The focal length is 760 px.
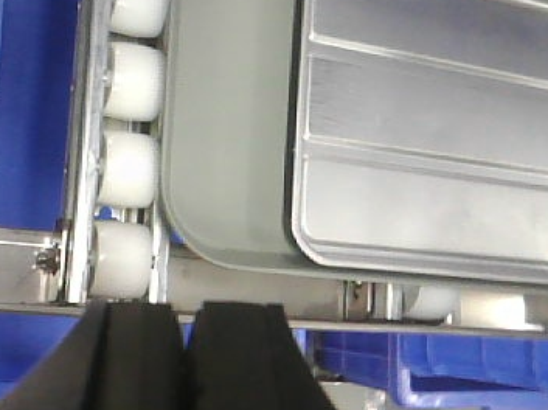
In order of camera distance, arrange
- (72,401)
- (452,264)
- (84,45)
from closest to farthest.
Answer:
(72,401) < (84,45) < (452,264)

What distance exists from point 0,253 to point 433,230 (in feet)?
0.591

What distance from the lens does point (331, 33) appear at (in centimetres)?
32.8

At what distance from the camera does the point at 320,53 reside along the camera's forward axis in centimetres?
32.3

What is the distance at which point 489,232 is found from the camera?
1.160ft

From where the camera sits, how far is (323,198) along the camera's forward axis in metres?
0.313

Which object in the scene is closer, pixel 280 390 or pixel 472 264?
pixel 280 390

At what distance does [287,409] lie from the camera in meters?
0.088

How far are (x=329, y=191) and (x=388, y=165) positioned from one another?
32 millimetres

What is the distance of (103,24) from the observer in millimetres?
274

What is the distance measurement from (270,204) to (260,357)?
0.680 feet

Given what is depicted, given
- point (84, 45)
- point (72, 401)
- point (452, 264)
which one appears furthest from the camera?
point (452, 264)

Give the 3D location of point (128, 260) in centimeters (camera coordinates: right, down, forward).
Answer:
(-5.4, 2.1, 28.1)

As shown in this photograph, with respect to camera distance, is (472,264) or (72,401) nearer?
(72,401)

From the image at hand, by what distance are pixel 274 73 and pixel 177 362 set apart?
0.749 feet

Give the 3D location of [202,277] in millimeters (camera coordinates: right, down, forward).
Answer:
(-29, 29, 308)

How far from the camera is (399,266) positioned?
12.76 inches

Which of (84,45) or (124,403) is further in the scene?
(84,45)

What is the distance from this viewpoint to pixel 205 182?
11.48 inches

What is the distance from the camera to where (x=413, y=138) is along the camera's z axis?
340 millimetres

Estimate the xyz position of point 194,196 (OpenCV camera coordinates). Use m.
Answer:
(-0.030, -0.003, 0.288)

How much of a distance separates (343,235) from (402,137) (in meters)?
0.054

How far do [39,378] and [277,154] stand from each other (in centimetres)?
22.5
